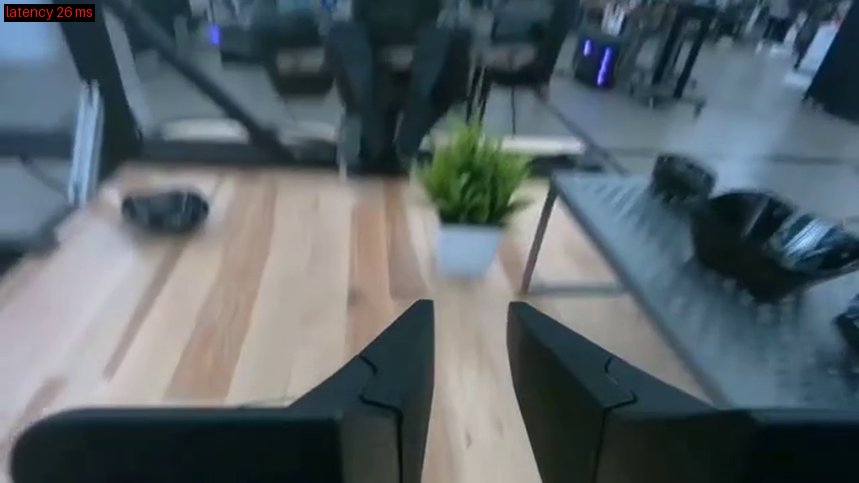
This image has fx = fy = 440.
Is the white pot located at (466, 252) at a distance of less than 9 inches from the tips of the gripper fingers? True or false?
false
